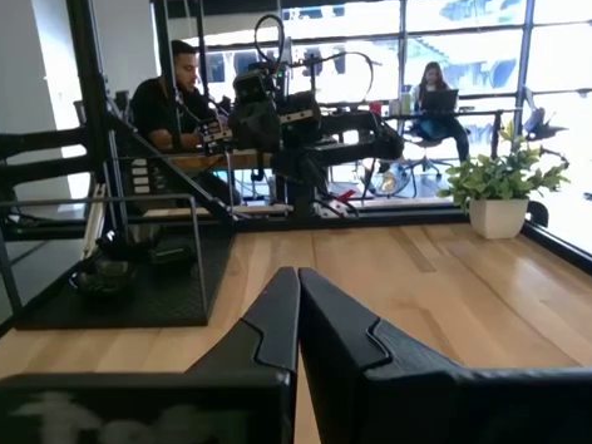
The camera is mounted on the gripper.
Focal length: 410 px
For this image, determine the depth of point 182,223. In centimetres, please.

Somewhere near 77.4 cm.

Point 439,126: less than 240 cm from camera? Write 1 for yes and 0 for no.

0

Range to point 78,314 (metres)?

Roughly 0.485 m from the viewpoint.

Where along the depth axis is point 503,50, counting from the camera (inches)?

Close to 173.3 in.

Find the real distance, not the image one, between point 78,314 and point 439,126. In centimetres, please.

About 445.4 cm.

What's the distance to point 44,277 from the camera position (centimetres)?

Looks like 62.9 cm.

